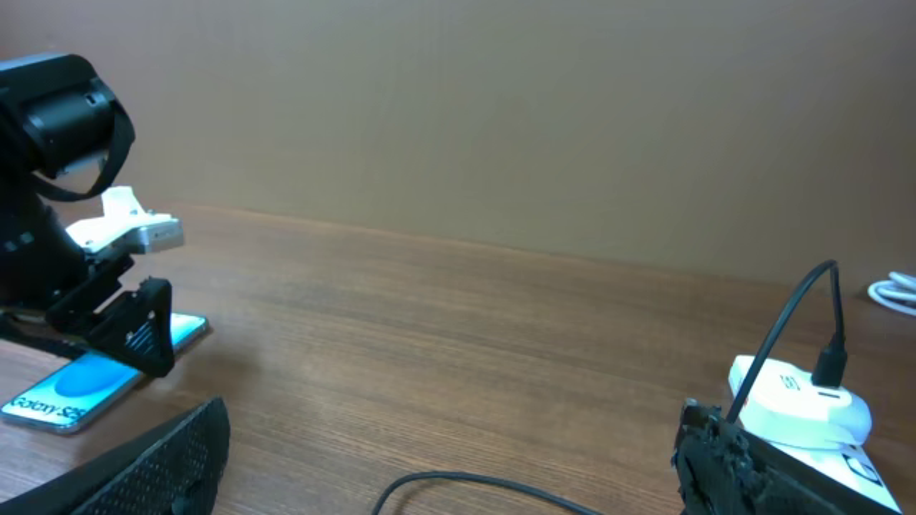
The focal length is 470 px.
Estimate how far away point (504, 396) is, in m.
0.371
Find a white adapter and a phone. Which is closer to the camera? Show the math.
White adapter: at (806, 415), depth ≈ 28.6 cm
Phone: at (72, 395), depth ≈ 34.9 cm
Depths: 28.6 < 34.9
Answer: white adapter
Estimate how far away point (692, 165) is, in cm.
53.2
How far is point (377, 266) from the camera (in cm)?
56.9
